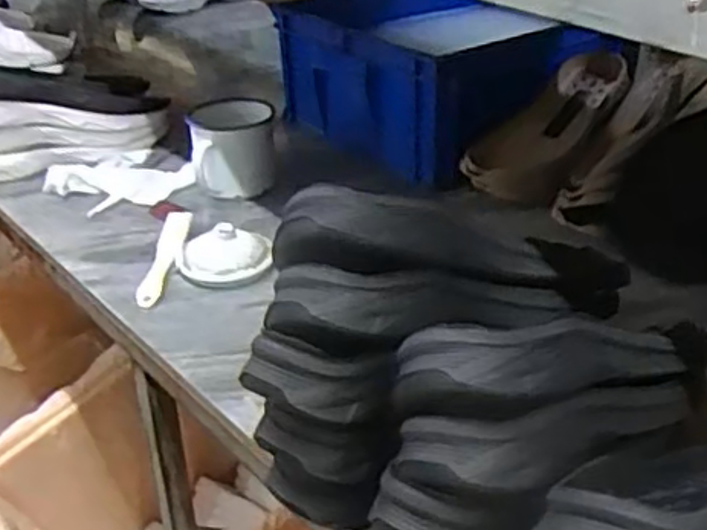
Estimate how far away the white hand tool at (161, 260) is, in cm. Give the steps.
Edges: (183, 211), (143, 308)
Actual size parallel to the image plane ≈ 11.8 cm
Size in the image = sqrt((183 - 143)^2 + (308 - 211)^2) = 105 px
Focal length ≈ 870 px
Depth = focal length * actual size / size in the image = 870 * 11.8 / 105 = 97.8 cm
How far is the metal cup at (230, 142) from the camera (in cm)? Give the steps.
Edges: (230, 97), (230, 199)
Actual size parallel to the image plane ≈ 13.0 cm
Size in the image = 199 - 97 = 102 px
Depth = focal length * actual size / size in the image = 870 * 13.0 / 102 = 110.9 cm
